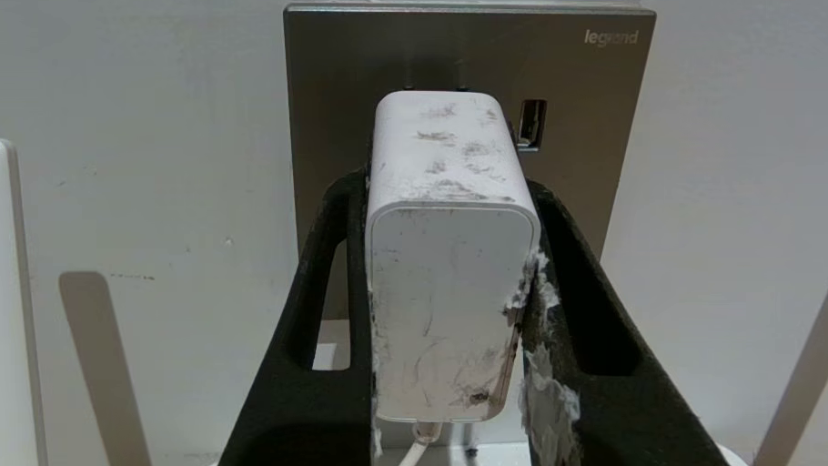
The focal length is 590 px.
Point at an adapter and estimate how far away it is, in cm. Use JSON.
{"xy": [452, 293], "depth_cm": 9.1}
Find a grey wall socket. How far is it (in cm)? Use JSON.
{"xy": [596, 94], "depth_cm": 13.5}
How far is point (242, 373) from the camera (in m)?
0.193
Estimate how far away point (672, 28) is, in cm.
13.8
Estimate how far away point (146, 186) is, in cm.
15.7
